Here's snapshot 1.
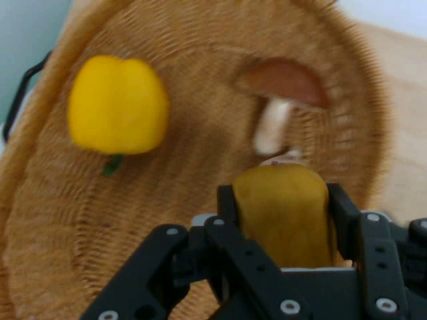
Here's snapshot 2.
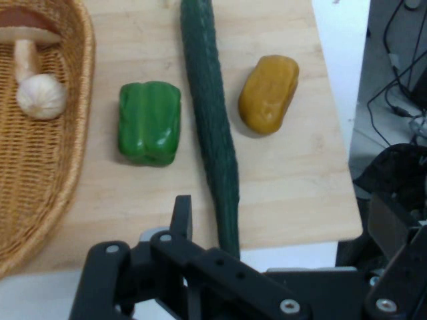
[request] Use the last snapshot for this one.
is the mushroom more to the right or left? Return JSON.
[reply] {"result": "left"}
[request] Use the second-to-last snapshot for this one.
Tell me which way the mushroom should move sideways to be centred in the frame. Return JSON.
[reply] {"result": "left"}
